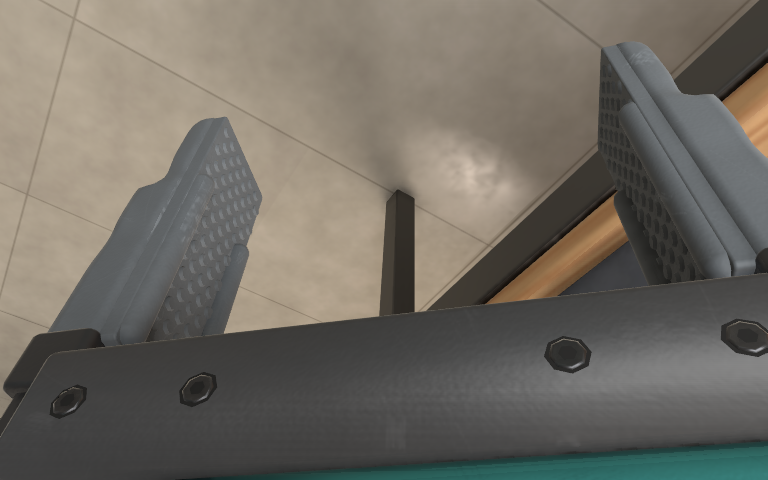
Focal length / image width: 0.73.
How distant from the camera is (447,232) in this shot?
1637 mm

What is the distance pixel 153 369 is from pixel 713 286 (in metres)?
0.07

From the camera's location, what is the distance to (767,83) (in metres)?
0.54

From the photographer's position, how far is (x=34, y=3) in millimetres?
1246

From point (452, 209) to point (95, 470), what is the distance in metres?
1.54

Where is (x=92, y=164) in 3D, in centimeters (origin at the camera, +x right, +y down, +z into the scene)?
(-79.3, -20.5, 152.9)

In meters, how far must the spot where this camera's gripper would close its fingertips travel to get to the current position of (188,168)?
0.06

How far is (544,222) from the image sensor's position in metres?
0.80

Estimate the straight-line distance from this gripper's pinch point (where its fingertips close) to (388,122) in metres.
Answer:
1.28

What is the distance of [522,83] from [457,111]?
0.17 m

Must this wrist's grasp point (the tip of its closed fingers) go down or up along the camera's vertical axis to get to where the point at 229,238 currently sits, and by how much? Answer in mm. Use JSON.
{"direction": "down", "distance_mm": 29}

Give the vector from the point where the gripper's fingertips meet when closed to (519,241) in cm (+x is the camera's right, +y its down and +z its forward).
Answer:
(19.3, 3.2, 68.2)

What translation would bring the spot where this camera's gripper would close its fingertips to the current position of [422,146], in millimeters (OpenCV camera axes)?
(91, -212, 1298)

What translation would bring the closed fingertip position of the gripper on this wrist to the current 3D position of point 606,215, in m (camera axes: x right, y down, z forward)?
(0.250, 0.001, 0.501)

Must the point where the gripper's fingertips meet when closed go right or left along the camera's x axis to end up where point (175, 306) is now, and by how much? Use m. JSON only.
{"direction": "left", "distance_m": 0.049}

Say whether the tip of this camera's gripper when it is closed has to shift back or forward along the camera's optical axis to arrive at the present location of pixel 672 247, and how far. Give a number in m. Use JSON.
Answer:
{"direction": "back", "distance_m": 0.049}

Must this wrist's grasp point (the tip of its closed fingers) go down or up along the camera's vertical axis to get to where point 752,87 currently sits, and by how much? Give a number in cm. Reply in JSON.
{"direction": "up", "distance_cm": 12.0}

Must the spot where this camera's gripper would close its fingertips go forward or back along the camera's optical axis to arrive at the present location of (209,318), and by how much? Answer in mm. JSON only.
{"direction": "back", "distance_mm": 26}

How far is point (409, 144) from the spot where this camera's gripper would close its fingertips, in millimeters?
1315

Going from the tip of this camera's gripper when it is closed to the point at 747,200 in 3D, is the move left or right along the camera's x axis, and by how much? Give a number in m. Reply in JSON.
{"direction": "right", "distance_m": 0.047}
